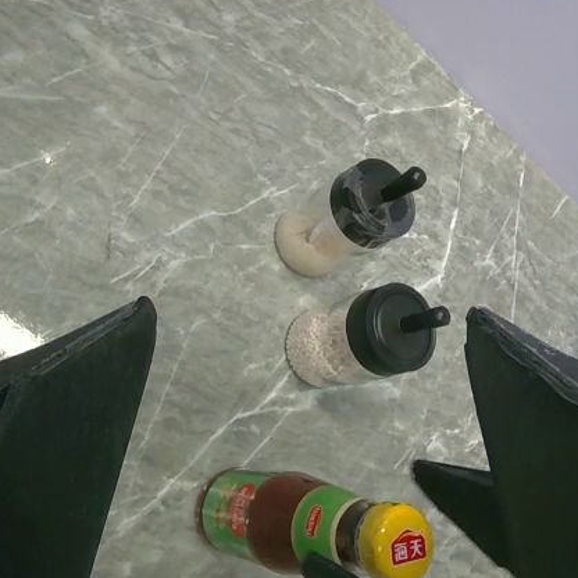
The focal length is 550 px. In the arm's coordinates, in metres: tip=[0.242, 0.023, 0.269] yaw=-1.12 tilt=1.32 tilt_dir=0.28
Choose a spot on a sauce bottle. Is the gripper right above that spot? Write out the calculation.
Sauce bottle: pixel (266, 518)
Going straight down, the gripper lands at: (95, 401)
Offset right in the picture ≈ 0.075 m
Offset up in the picture ≈ -0.064 m
Picture right, in the arm's axes = (cos(yaw), sin(yaw)) = (cos(-1.12), sin(-1.12)) = (0.436, -0.900)
Picture up, in the arm's axes = (-sin(yaw), cos(yaw)) = (0.900, 0.436)
Move = offset right · picture right + offset up · picture up = 0.075 · (0.436, -0.900) + (-0.064) · (0.900, 0.436) = (-0.025, -0.095) m
New position = tip + move = (0.242, 0.023) + (-0.025, -0.095) = (0.217, -0.072) m
Distance to move = √((-0.025)² + (-0.095)²) = 0.098 m
Lined up (within 0.02 m)? 0.098 ≥ 0.02, so no
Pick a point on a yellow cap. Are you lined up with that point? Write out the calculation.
Yellow cap: pixel (395, 532)
Going straight down, the gripper lands at: (95, 401)
Offset right in the picture ≈ 0.090 m
Offset up in the picture ≈ -0.064 m
Picture right, in the arm's axes = (cos(yaw), sin(yaw)) = (cos(-1.12), sin(-1.12)) = (0.436, -0.900)
Picture up, in the arm's axes = (-sin(yaw), cos(yaw)) = (0.900, 0.436)
Move = offset right · picture right + offset up · picture up = 0.090 · (0.436, -0.900) + (-0.064) · (0.900, 0.436) = (-0.018, -0.109) m
New position = tip + move = (0.242, 0.023) + (-0.018, -0.109) = (0.224, -0.086) m
Distance to move = √((-0.018)² + (-0.109)²) = 0.110 m
Lined up (within 0.02 m)? 0.110 ≥ 0.02, so no
